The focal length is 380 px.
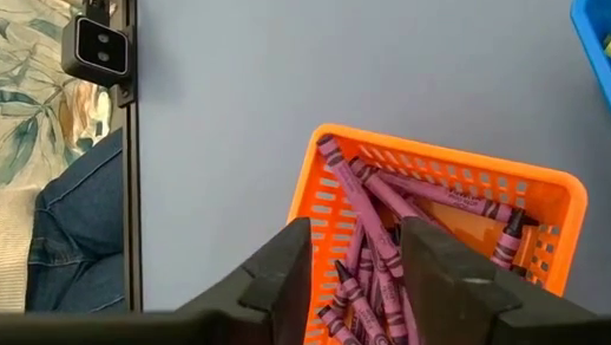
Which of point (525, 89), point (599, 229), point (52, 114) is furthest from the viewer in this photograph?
point (52, 114)

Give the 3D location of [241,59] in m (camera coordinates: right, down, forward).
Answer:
(-0.049, -0.086, 0.297)

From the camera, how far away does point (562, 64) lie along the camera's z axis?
0.181 meters

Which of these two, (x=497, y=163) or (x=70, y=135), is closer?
(x=497, y=163)

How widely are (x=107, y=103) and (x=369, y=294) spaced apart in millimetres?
1860

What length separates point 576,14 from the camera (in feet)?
0.428

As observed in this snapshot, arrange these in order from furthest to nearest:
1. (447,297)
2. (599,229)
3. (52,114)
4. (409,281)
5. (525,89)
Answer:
(52,114) > (525,89) > (599,229) > (409,281) > (447,297)

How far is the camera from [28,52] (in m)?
1.702

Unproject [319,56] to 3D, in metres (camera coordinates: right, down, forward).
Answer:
(0.009, -0.078, 0.258)

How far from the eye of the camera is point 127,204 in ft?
1.129

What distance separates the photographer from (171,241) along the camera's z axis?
31.0 centimetres

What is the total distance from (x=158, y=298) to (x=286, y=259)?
0.888ft

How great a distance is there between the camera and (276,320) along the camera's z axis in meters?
0.062

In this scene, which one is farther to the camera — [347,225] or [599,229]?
[347,225]

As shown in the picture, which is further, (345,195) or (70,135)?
(70,135)

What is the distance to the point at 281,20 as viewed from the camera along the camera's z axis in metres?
0.280

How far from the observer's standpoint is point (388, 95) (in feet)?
0.748

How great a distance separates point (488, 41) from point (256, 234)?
0.607 feet

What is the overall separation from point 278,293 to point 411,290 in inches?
1.88

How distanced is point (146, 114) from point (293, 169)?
0.559ft

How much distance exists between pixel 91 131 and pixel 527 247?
1976 millimetres

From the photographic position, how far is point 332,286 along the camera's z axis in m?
0.217

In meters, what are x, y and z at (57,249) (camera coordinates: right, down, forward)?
(-0.354, 0.110, 0.560)
